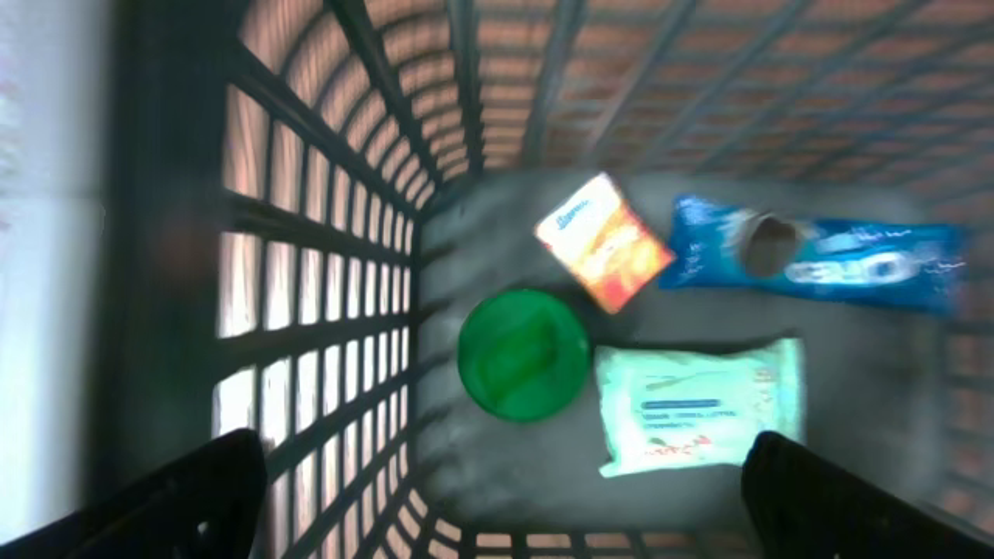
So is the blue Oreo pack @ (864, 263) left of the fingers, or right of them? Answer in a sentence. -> Measured against the claw, the blue Oreo pack @ (864, 263) lies right.
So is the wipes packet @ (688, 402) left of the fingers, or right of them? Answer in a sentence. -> Measured against the claw, the wipes packet @ (688, 402) lies right.
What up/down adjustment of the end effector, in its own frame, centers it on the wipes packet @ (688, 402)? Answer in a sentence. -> For the arm to point straight at the wipes packet @ (688, 402), its up/down shift in the tool frame is 13.6 cm down.
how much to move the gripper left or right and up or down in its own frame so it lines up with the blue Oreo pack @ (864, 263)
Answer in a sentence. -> In the gripper frame, pointing the fingers straight at the blue Oreo pack @ (864, 263) calls for a shift of 23.7 cm right and 6.1 cm down.
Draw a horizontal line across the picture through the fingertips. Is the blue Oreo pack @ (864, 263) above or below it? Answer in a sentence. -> In the picture, the blue Oreo pack @ (864, 263) is above the fingertips.
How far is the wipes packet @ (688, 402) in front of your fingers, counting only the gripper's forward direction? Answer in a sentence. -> The gripper's remaining advance to be level with the wipes packet @ (688, 402) is 18.0 cm.
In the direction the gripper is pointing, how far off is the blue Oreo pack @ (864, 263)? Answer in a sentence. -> Along where the gripper points, the separation between its tips and the blue Oreo pack @ (864, 263) is 22.7 cm.
